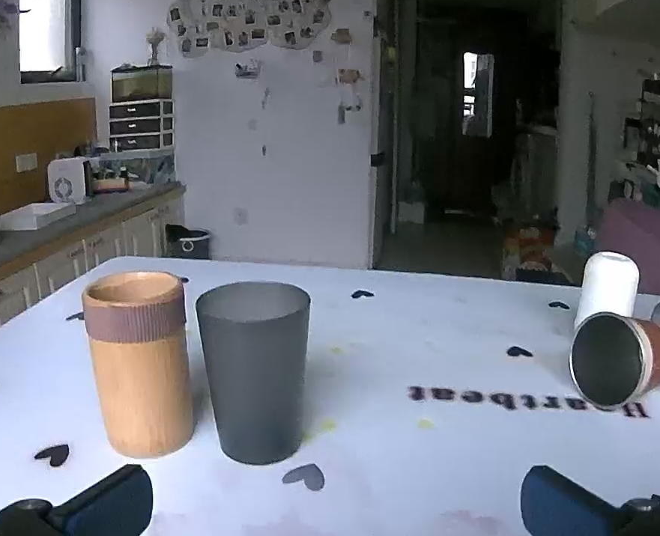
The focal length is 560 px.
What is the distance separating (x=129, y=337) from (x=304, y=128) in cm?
259.4

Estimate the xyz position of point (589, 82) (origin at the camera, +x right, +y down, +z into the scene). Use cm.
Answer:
(123.2, -92.8, 239.1)

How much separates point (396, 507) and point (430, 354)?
218 mm

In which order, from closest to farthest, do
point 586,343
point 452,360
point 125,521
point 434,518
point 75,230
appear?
point 125,521
point 434,518
point 586,343
point 452,360
point 75,230

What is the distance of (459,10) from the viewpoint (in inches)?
157.17

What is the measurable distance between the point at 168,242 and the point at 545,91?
271.4cm

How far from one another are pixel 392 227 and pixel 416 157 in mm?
831

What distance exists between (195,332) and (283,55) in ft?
8.033

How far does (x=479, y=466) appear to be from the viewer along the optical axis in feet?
1.133

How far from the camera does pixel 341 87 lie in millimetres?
2714

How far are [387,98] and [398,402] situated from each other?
298.8 centimetres

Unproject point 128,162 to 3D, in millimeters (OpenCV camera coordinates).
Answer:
(-1039, -570, 2743)

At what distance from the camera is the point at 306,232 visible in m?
2.954

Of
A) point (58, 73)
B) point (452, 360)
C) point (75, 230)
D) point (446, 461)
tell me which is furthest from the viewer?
point (58, 73)

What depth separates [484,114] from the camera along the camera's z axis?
4.192m

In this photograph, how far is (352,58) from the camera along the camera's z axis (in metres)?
2.664

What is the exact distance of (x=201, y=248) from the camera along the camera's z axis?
2.922 metres

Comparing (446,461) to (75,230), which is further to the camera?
(75,230)

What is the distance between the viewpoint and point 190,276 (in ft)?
2.391

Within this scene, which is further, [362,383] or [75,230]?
[75,230]

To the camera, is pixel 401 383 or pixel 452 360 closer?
pixel 401 383

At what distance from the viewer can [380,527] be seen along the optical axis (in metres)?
0.292

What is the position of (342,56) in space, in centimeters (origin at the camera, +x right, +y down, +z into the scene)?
(6.1, -106.7, 266.8)
